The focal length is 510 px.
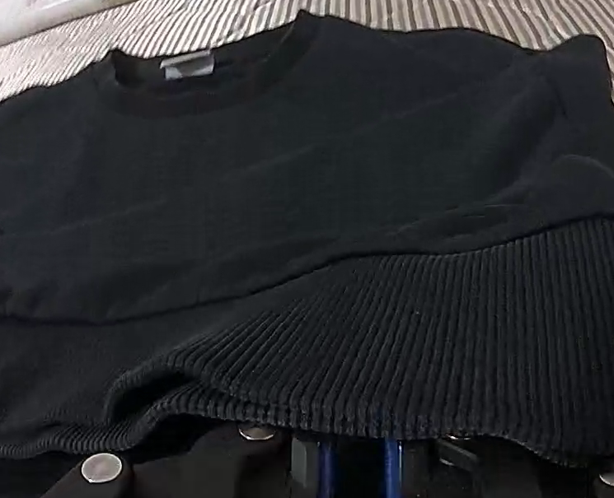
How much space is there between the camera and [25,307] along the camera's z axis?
201mm

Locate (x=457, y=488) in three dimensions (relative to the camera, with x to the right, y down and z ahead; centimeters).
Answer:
(2.2, 3.8, 7.1)

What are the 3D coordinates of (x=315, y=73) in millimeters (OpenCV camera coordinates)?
(4, -99, 277)

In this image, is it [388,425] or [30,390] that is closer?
[388,425]

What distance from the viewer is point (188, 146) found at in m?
0.267

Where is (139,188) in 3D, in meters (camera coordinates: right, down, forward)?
(-0.086, -0.029, 0.252)

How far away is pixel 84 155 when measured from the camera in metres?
0.288

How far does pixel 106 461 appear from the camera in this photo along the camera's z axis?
0.244 ft

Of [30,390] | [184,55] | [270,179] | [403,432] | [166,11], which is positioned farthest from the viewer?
[166,11]

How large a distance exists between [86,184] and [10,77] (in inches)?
10.99

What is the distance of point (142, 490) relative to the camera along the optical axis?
2.83 inches

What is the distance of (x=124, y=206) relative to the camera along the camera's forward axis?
0.245 meters

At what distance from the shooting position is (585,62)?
208 mm

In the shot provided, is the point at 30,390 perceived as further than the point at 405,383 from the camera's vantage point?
Yes

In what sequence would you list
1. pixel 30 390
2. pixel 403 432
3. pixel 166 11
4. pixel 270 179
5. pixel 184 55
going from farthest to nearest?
1. pixel 166 11
2. pixel 184 55
3. pixel 270 179
4. pixel 30 390
5. pixel 403 432

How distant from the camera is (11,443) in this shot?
0.158m

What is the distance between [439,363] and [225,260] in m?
0.123

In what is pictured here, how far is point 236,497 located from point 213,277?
5.17 inches

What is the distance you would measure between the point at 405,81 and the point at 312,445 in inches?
8.47

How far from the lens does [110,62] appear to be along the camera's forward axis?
346 millimetres

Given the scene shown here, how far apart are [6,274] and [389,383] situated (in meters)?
0.204

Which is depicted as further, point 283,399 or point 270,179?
point 270,179

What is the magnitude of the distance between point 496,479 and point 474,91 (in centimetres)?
19.9
